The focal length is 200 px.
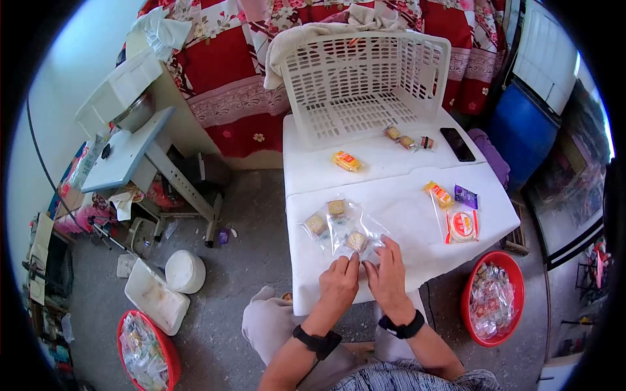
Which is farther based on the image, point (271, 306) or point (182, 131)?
point (182, 131)

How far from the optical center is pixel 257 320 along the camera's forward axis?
36.4cm

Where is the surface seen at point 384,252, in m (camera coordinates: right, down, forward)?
(0.132, 0.084, 0.349)

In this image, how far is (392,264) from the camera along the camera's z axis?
1.095 feet

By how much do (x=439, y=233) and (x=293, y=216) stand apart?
14.31 inches

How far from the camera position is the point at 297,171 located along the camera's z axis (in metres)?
0.568

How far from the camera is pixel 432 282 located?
78.9 cm

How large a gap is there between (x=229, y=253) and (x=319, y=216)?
67.1 cm

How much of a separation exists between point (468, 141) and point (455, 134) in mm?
552

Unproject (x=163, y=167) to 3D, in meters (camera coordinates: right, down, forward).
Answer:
(-0.589, -0.158, 0.620)

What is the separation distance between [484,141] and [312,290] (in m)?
0.760

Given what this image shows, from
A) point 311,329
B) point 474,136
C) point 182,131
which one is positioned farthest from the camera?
point 182,131

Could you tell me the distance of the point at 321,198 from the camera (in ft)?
1.652

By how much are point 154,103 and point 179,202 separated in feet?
2.049

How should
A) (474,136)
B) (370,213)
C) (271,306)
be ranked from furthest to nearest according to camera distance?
(474,136)
(370,213)
(271,306)

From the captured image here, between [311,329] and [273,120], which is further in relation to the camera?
[273,120]

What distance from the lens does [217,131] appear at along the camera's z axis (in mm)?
878

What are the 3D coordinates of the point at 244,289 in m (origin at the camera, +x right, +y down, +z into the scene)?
(-0.317, 0.384, 0.844)

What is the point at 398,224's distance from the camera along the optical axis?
0.439 m

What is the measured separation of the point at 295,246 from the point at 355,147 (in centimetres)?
33.9

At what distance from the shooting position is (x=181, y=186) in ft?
2.439

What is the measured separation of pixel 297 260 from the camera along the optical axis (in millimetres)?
444

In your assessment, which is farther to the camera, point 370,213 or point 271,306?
point 370,213
